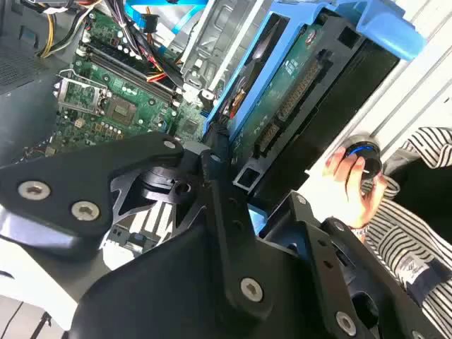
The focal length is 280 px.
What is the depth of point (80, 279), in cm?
6.1
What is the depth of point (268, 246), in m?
0.088
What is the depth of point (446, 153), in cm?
65.6
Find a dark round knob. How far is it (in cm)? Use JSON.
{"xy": [366, 150], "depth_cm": 46.4}
